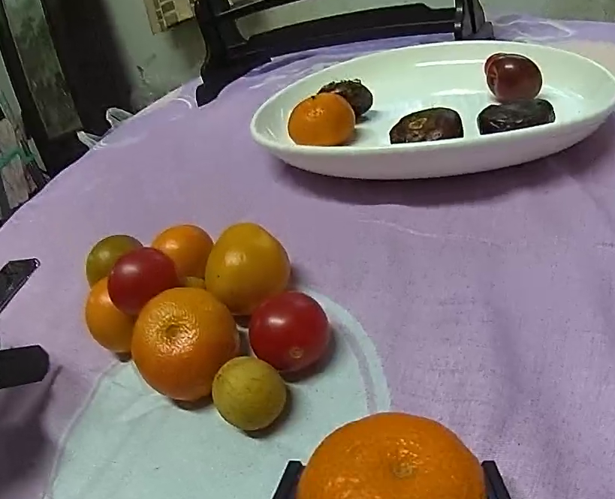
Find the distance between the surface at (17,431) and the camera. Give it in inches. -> about 7.9 in
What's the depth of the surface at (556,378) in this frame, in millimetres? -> about 129 mm
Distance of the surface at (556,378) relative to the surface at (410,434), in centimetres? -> about 6.6 cm
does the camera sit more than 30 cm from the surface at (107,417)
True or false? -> false
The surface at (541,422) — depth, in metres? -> about 0.119 m
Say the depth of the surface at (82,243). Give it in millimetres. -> about 347 mm
